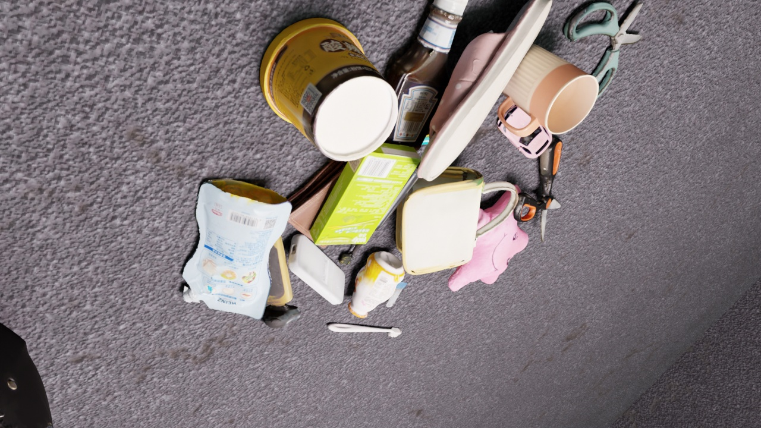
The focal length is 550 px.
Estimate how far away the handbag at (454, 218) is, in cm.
81.0
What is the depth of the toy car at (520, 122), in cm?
82.2
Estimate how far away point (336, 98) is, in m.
0.503
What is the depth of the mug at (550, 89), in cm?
72.3
